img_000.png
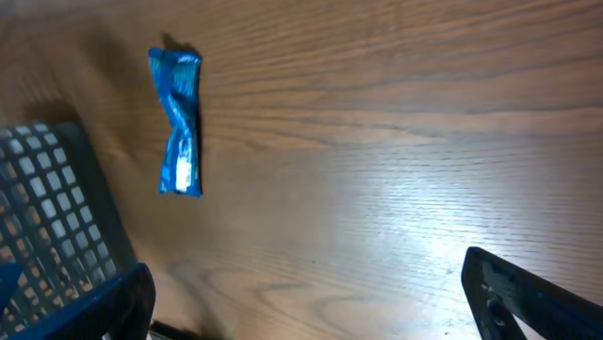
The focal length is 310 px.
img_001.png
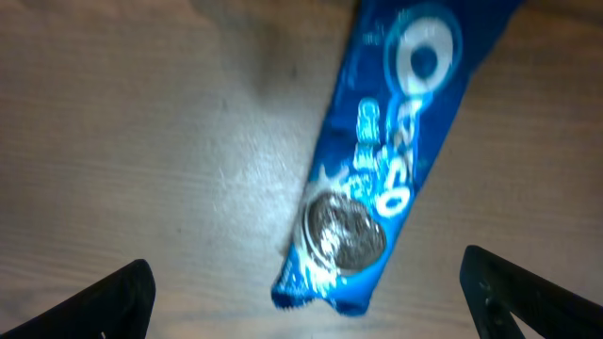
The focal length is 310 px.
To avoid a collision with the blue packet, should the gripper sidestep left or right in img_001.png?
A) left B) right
A
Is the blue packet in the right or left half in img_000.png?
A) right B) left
B
